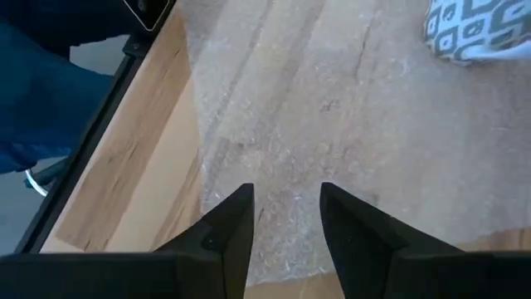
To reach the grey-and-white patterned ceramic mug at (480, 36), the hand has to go right.
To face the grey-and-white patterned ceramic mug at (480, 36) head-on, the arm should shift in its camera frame up.
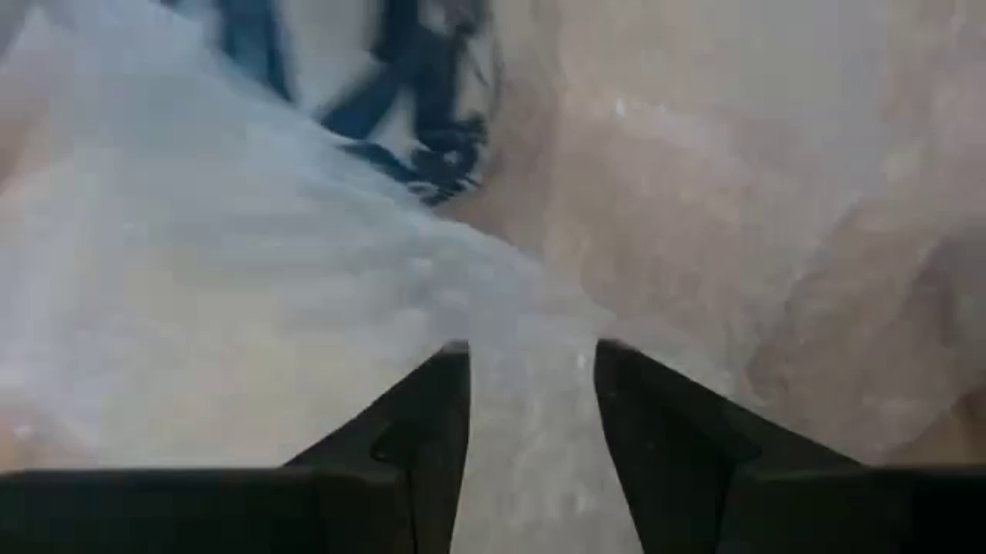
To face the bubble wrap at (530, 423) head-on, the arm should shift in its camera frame down.
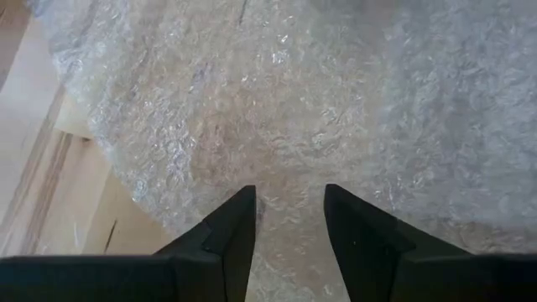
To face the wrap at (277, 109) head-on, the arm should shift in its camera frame up.
